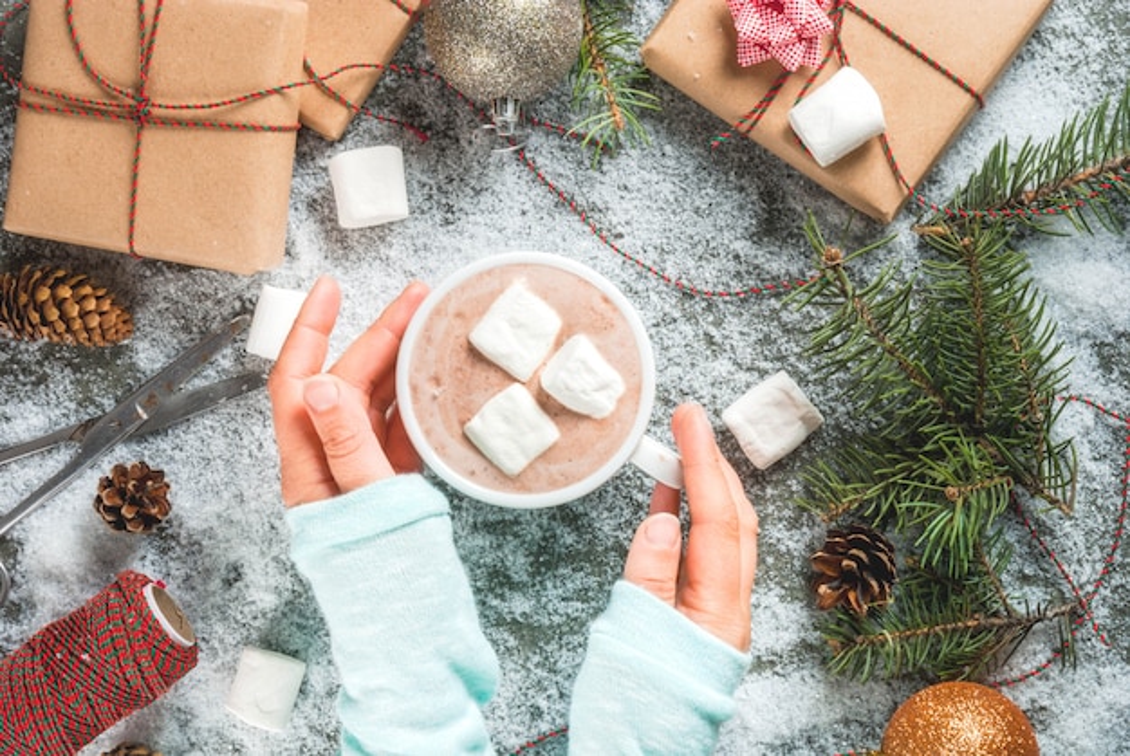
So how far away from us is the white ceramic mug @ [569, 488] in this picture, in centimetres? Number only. 55.8
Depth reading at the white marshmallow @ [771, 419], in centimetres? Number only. 61.4
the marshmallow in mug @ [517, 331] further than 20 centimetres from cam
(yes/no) Yes.
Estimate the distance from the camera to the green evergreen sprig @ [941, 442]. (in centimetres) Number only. 58.0
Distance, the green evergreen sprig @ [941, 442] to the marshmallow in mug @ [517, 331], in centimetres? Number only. 16.2
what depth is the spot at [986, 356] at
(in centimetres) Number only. 55.8
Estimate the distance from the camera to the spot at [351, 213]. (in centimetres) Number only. 60.9
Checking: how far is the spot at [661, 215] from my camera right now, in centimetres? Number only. 62.8
